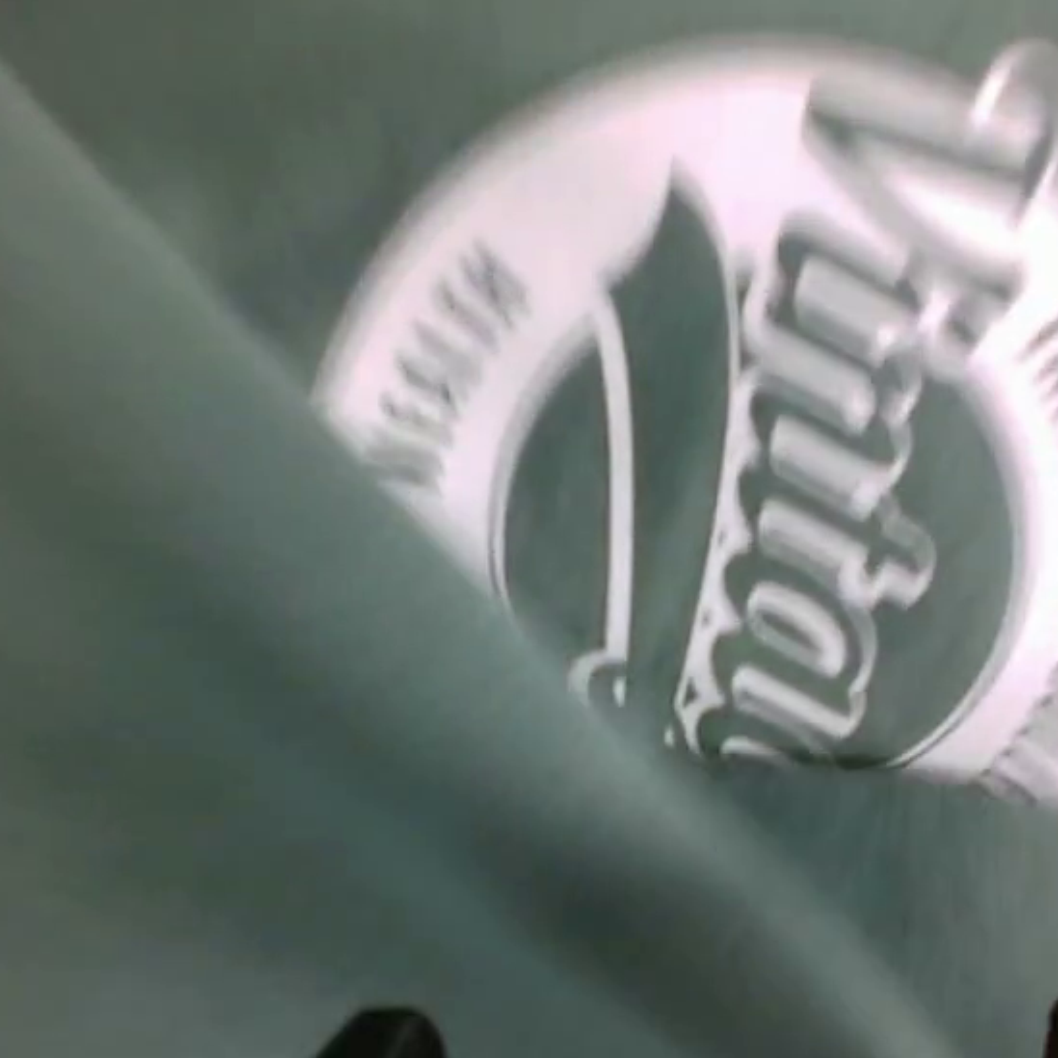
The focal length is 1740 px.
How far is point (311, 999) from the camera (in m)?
0.171
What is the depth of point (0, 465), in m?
0.157
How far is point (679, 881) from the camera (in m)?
0.168
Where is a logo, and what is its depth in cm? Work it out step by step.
Position in the image: (762, 382)
Edges: (764, 757), (770, 42)
Apparent size = sqrt((770 - 764)**2 + (757 - 42)**2) = 715 px
Actual size ~ 6.6 cm
Depth = focal length * actual size / apparent size = 1740 * 6.6 / 715 = 16.1 cm
